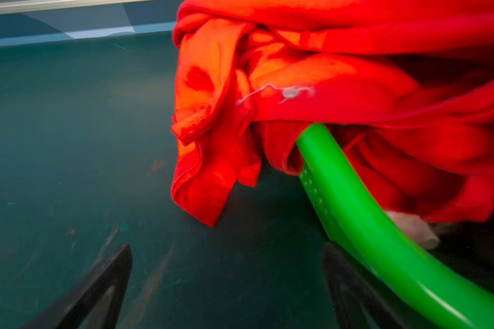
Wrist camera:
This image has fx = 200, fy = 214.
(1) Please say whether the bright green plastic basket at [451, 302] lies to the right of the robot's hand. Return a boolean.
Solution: true
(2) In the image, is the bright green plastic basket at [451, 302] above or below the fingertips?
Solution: below
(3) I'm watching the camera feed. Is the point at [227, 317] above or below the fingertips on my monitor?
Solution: below
